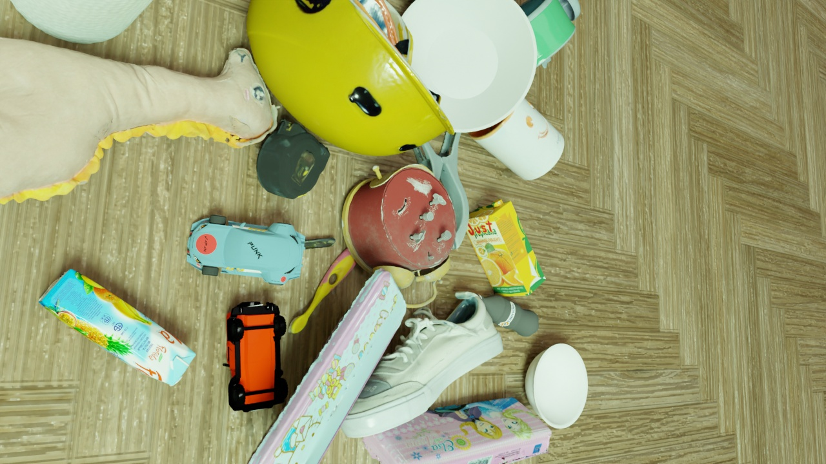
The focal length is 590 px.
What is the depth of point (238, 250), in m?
0.538
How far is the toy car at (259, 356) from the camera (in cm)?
55.8
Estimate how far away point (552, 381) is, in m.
0.784
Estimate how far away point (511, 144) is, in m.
0.744
